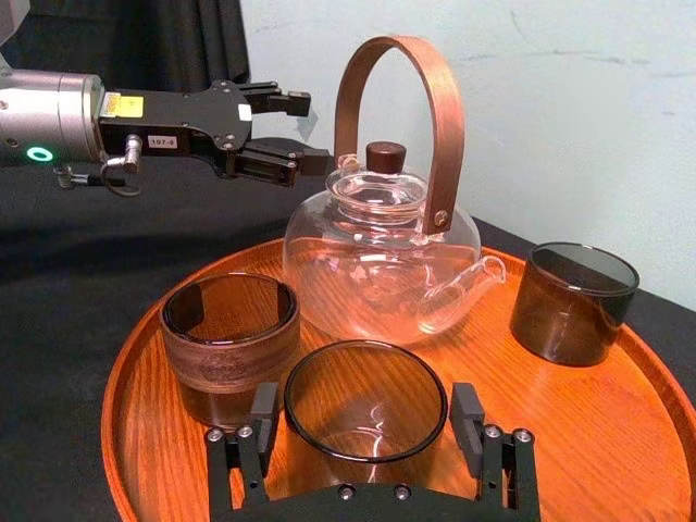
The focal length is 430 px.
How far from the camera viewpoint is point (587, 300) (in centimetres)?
25.4

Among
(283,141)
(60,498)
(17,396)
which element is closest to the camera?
(60,498)

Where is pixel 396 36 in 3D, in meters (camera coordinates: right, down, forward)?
(0.026, -0.131, 0.242)

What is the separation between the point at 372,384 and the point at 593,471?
0.12 m

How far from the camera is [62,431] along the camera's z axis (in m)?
0.23

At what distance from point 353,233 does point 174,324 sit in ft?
0.38

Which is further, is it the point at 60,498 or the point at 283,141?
the point at 283,141

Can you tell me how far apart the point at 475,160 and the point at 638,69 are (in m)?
0.18

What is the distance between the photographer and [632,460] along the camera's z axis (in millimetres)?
218

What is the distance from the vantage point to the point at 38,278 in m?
0.36

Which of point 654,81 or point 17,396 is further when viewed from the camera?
point 654,81

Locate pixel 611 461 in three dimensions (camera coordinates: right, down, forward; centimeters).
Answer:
(13.3, 9.9, 21.7)

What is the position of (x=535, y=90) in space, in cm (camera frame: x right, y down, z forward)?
(18.3, -17.5, 42.1)

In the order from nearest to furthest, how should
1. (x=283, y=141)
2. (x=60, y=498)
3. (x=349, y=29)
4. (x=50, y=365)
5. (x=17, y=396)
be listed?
(x=60, y=498)
(x=17, y=396)
(x=50, y=365)
(x=349, y=29)
(x=283, y=141)

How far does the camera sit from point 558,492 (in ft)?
0.66

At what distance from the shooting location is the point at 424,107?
0.54 m

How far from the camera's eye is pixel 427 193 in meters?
0.24

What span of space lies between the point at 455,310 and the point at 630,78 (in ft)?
0.87

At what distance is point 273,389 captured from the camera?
17.1 cm

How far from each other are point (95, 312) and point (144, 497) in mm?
177

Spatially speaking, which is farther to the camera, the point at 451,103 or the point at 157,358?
the point at 157,358

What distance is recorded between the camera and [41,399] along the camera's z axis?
244 millimetres

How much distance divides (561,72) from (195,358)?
40.2 centimetres
